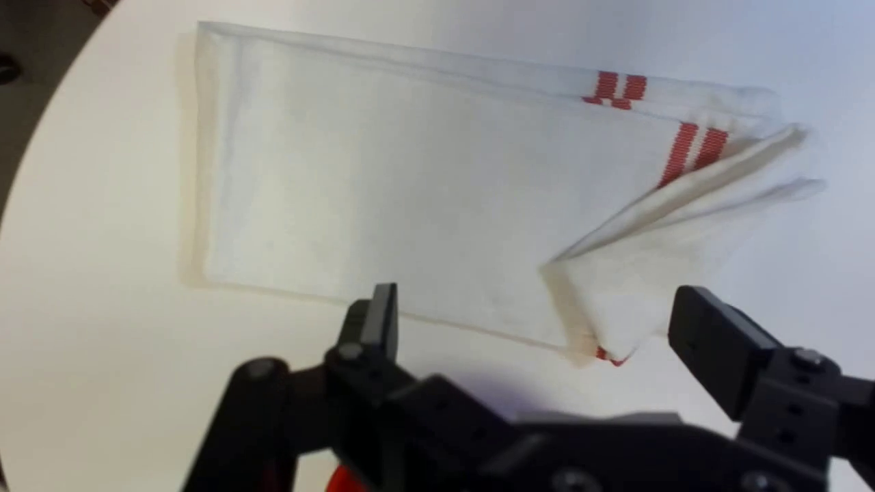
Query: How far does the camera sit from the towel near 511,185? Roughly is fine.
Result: 29 centimeters
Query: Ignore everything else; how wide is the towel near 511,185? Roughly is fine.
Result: 16 centimeters
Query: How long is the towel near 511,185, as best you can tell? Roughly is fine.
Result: 33 centimeters
